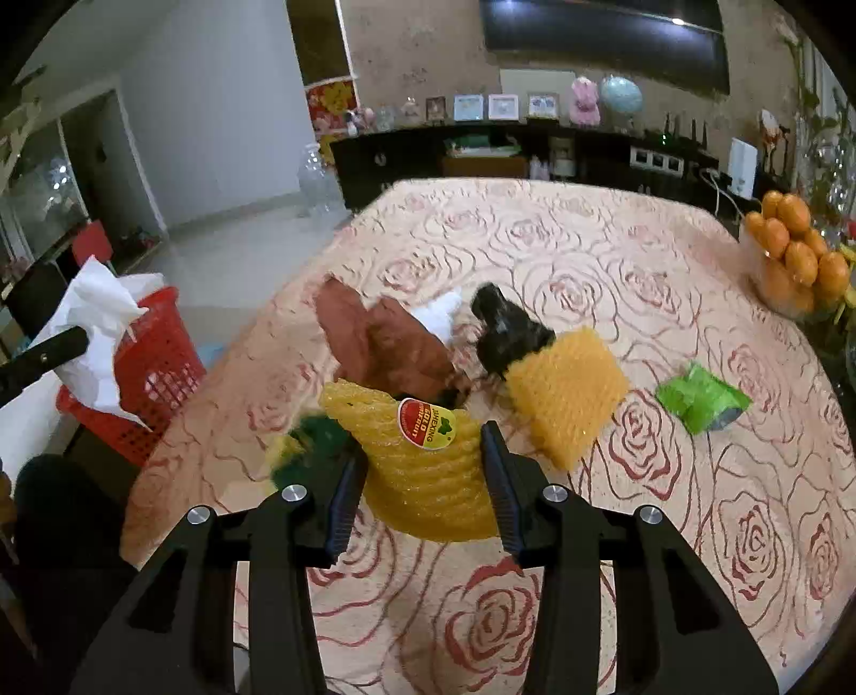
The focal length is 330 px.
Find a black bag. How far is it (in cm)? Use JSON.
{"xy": [506, 332], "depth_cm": 20.7}
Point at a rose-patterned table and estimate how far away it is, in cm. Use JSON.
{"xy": [589, 241], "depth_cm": 35.7}
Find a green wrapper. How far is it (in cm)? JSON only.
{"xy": [701, 399], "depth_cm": 16.1}
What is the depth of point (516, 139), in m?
1.160
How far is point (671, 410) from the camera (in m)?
0.181
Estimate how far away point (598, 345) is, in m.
0.191
